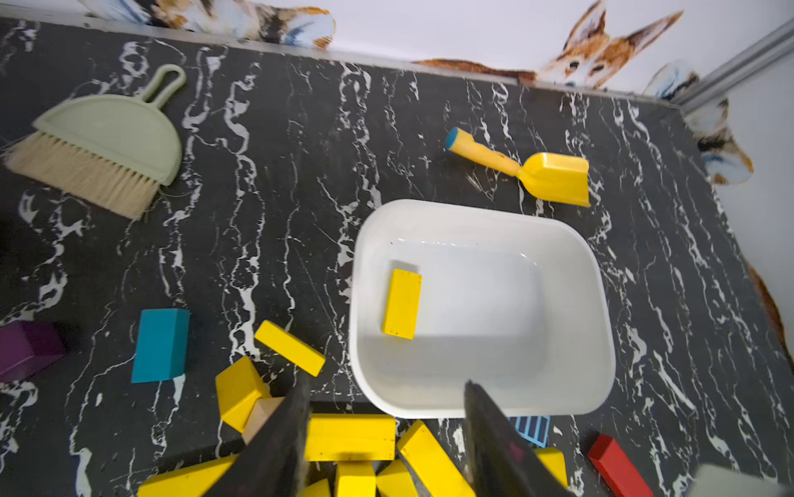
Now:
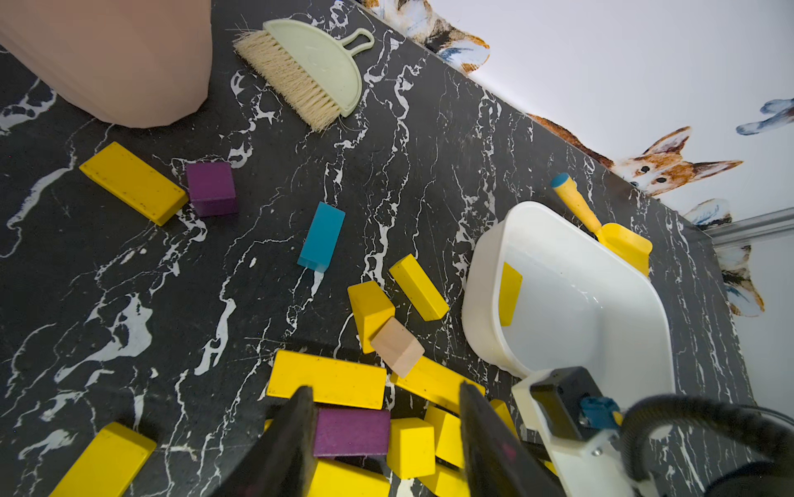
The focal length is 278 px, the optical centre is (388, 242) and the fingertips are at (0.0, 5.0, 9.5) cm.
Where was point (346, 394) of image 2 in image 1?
out of view
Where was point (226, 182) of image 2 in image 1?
[21, 344]
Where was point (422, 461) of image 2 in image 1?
out of view
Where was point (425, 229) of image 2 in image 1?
[297, 269]
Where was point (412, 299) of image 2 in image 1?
[292, 359]
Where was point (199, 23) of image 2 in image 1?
out of view
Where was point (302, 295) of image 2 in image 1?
[165, 408]
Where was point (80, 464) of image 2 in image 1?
out of view
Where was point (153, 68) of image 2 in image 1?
out of view
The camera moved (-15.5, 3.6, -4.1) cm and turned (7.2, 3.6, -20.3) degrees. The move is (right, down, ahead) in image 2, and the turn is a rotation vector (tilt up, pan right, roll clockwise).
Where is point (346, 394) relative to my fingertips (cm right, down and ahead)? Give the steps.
Same point in image 1: out of view, so can't triangulate
Depth ≈ 21.6 cm
Right of the camera ≈ -3.2 cm
Down from the camera ≈ 11.1 cm
Offset = (right, down, depth) - fingertips = (-3.2, 11.1, 21.6) - (0.0, 5.0, 9.5) = (-3.2, 6.1, 12.1) cm
Would closing now pinch that exact spot? no
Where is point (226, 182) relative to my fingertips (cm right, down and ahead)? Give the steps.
Same point in image 1: (21, 344)
Lens distortion: small
Without the rotation = (21, 344) rotated by (-7.2, -3.6, 20.3) degrees = (-64, 239)
Disparity in x = -64 - 226 = -290 px
Pixels from centre = -64 - 388 = -452 px
Depth = (focal length * move right - pixels from centre * move ahead) / disparity = (278 * (-15.5) - (-452) * (-4.1)) / (-290) = (-4309 - 1853.2) / (-290) = -6162.2 / (-290) = 21.2 cm
Right of the camera ≈ -12.3 cm
Down from the camera ≈ -4.2 cm
Offset = (right, down, depth) - fingertips = (-12.3, -4.2, 21.2) - (0.0, 5.0, 9.5) = (-12.3, -9.2, 11.7) cm
Would closing now pinch that exact spot? no
